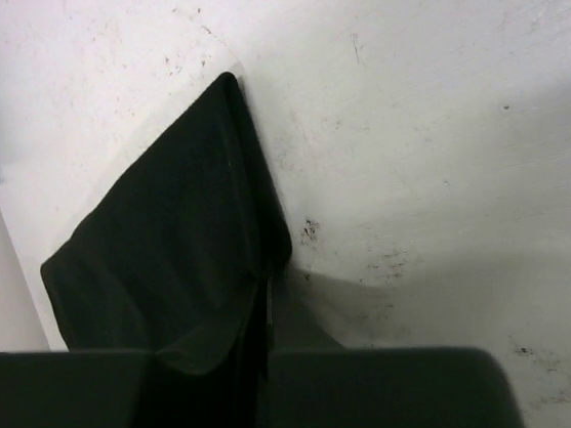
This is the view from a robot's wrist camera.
> Between the black fabric at <164, 241> and the point at <499, 208>, which is further from where the shot was taken?
black fabric at <164, 241>
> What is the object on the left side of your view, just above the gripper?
It looks like a piece of folded cloth.
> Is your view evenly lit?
No, the lower part of the view is in shadow, while the upper part is brighter.
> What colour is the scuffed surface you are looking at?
White or light grey.
